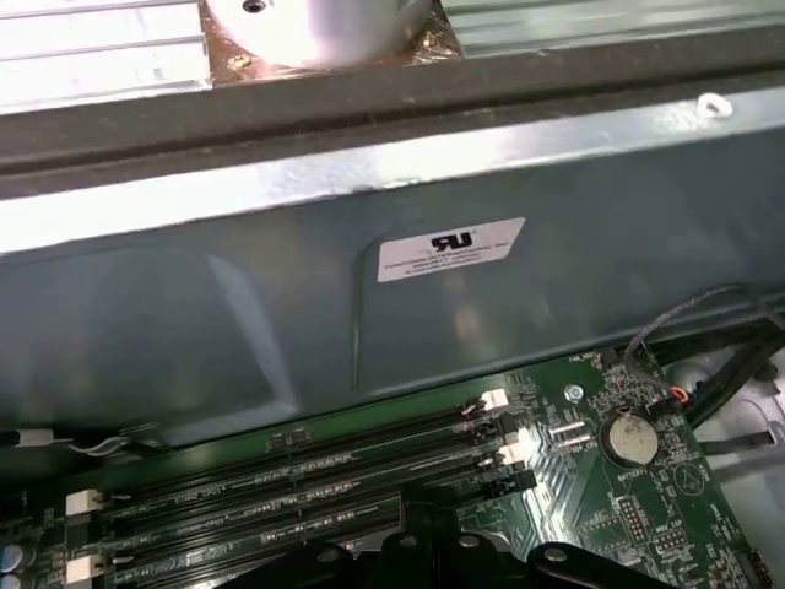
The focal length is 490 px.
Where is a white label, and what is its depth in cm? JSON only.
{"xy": [454, 248], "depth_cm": 10.1}
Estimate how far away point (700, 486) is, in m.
0.192
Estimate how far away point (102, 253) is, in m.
0.077
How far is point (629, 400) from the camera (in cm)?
20.6
